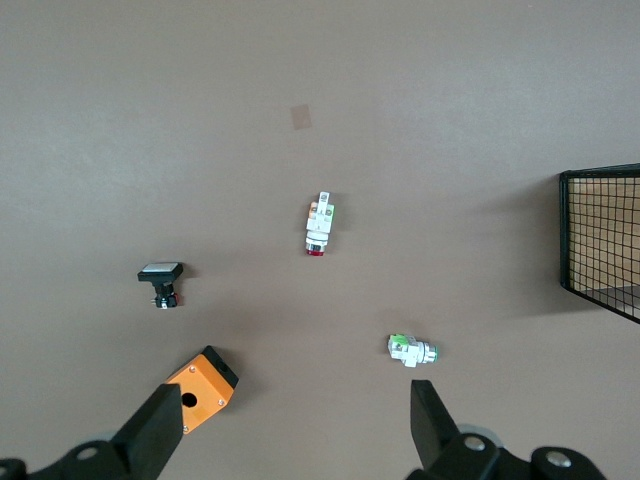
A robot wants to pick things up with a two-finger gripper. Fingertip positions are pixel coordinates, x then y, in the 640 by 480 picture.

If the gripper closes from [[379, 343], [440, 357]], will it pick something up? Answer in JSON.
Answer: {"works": true}

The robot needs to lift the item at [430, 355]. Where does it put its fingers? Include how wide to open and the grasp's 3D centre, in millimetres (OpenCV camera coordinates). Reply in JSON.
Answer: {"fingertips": [[383, 335], [438, 358]], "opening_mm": 85, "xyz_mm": [122, 142, 537]}

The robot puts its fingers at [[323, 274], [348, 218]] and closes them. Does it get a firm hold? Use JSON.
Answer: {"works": false, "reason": "misses"}

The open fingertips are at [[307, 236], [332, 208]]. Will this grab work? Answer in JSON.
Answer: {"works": false, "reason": "too_narrow"}

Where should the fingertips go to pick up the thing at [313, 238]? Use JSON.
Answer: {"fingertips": [[301, 219], [338, 226]]}

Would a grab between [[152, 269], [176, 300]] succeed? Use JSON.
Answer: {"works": false, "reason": "too_narrow"}

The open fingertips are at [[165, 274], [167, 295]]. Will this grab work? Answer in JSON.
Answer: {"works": false, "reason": "too_narrow"}

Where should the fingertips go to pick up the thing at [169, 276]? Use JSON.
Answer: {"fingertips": [[146, 259], [182, 310]]}

